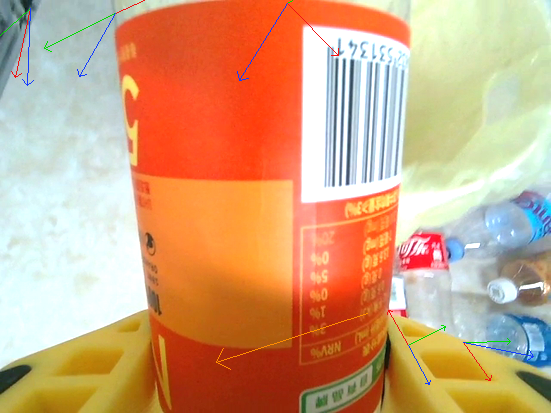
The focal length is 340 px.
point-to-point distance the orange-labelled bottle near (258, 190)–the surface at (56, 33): 0.599 meters
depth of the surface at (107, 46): 0.501 meters
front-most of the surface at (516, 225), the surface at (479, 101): The surface at (479, 101)
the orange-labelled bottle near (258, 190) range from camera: 0.050 meters
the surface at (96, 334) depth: 0.077 meters
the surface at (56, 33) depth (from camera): 0.493 meters
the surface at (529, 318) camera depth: 0.421 meters
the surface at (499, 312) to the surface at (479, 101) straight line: 0.322 meters
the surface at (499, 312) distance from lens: 0.443 meters
